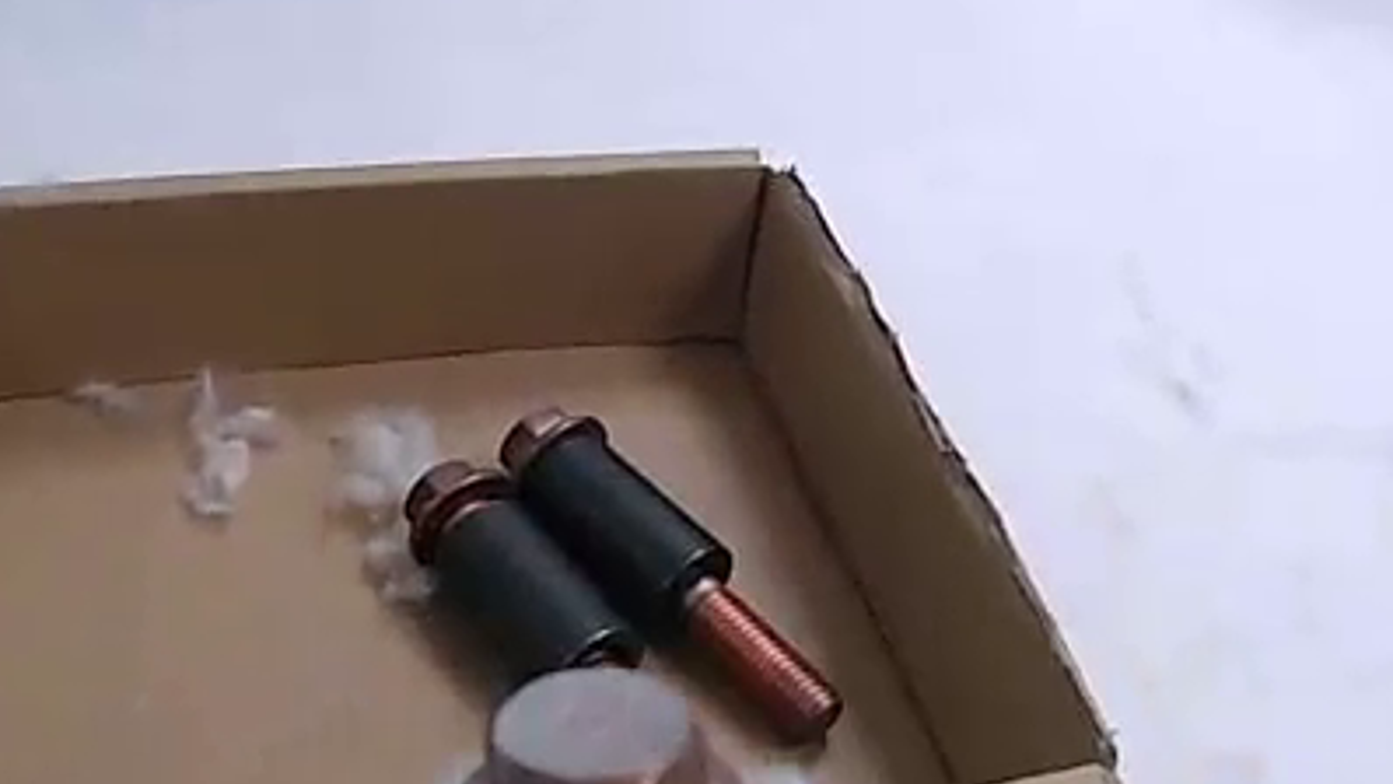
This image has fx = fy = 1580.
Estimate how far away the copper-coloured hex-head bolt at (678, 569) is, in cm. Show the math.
Physical size ~ 1.9 cm
Endpoints: (632, 618), (710, 537)
Size in the image = sqrt((710 - 632)**2 + (618 - 537)**2) = 112 px
Depth = focal length * physical size / size in the image = 1580 * 1.9 / 112 = 26.8 cm
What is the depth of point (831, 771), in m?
0.258
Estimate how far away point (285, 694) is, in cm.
26.1
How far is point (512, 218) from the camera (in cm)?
29.9
